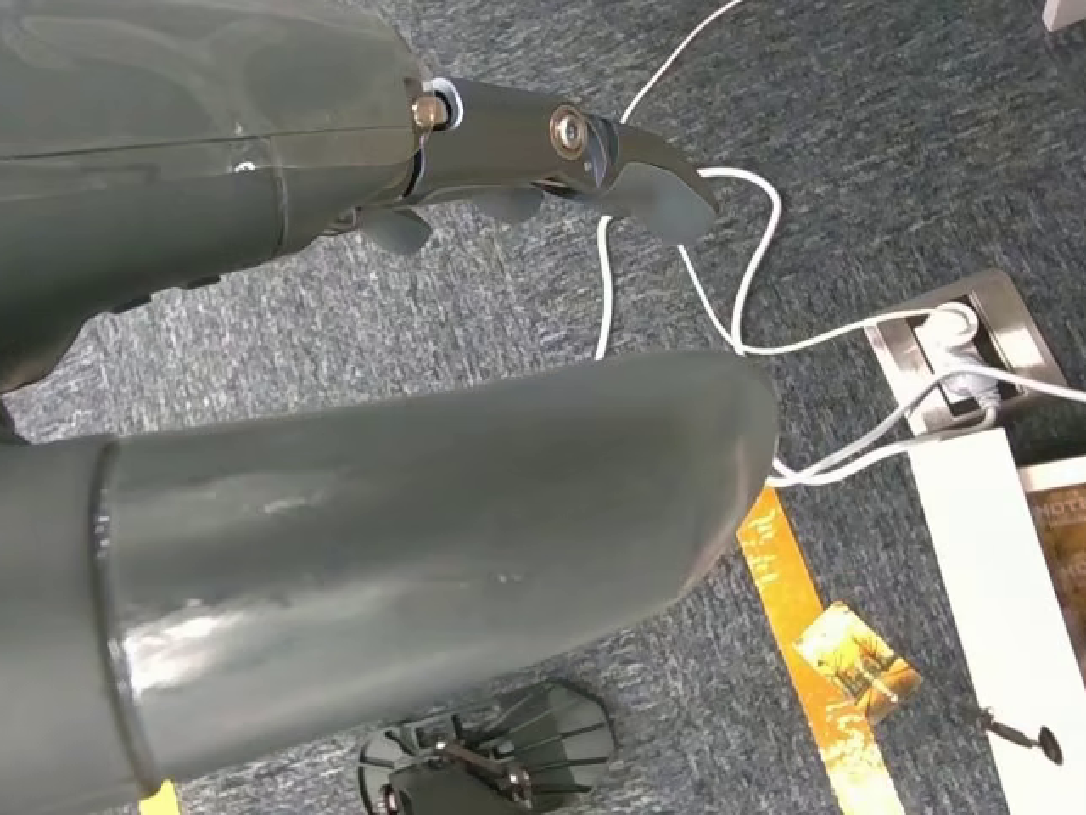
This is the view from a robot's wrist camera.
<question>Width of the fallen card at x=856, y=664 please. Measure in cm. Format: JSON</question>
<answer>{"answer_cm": 5.2}</answer>
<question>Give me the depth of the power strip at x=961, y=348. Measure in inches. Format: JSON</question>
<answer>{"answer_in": 22.4}</answer>
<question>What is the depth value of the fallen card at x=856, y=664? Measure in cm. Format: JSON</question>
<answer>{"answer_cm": 56.8}</answer>
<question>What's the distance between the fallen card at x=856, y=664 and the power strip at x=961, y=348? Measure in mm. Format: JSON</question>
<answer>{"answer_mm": 261}</answer>
